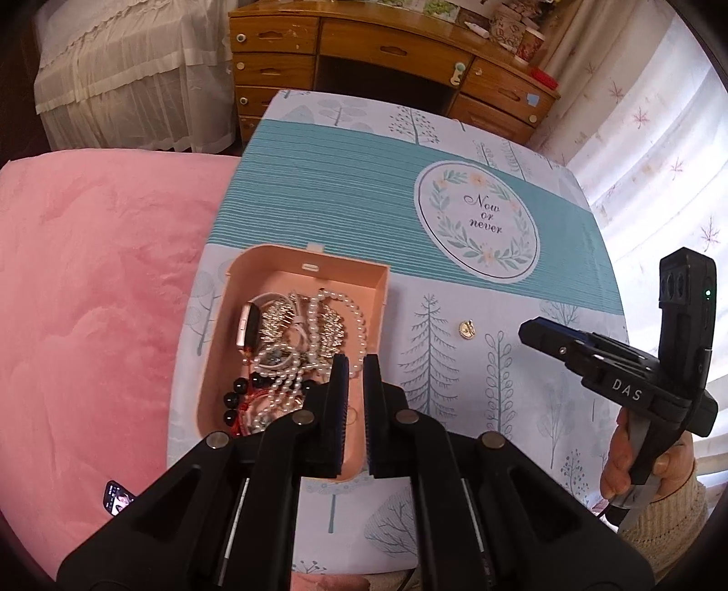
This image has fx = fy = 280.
depth to the watch at (250, 325): 23cm
point (480, 214) / the watch at (250, 325) distance: 32cm
estimated depth of the pink open jewelry box at (236, 291): 23cm
the small gold earring at (466, 328) camera depth: 28cm
point (440, 140) distance from lens: 41cm
farther from lens, the wooden desk at (386, 50) or the table at (346, 195): the wooden desk
